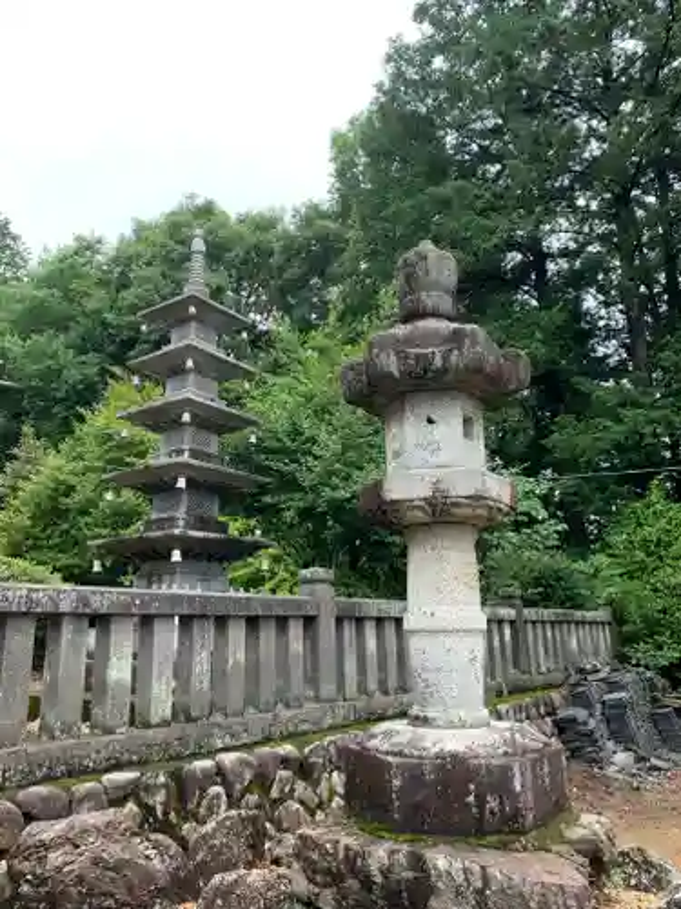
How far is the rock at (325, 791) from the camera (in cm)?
422.7
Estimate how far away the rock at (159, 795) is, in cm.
329.7
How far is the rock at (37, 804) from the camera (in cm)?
290.2
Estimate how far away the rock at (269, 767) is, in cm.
387.4
